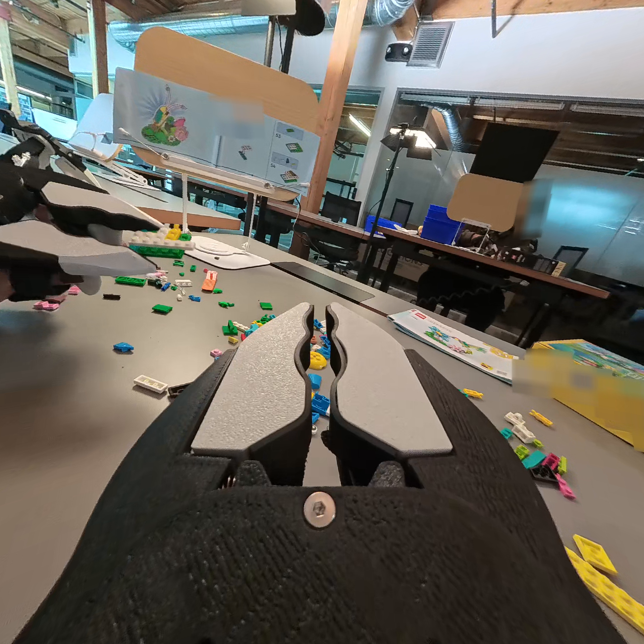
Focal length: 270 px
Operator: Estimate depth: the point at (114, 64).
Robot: 4.833 metres
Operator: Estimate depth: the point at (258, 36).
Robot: 3.686 metres
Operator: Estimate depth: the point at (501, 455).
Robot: 0.062 metres
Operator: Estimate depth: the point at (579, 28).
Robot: 2.531 metres
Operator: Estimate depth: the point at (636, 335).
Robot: 2.847 metres
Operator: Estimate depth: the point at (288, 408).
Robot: 0.072 metres
